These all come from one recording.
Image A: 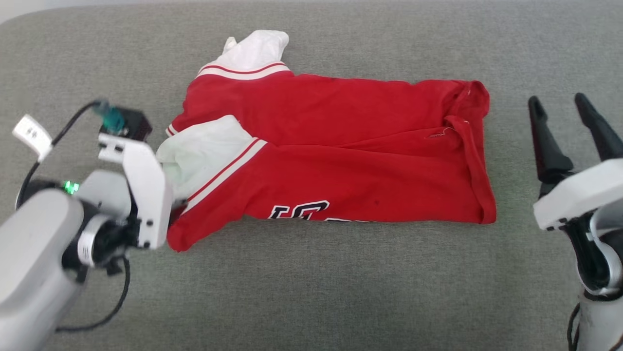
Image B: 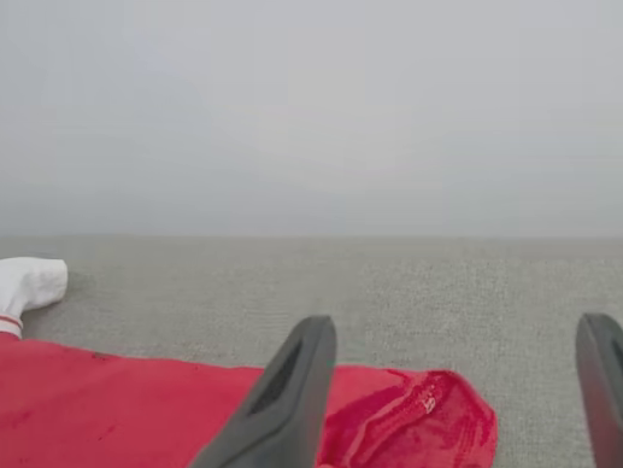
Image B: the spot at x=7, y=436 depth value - 12 inches
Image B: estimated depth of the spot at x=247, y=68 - 21 inches
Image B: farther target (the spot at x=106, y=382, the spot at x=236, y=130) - the spot at x=236, y=130
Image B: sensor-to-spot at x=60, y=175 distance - 26 inches
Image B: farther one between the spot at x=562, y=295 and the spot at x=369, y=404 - the spot at x=562, y=295
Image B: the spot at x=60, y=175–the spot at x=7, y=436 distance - 16 inches
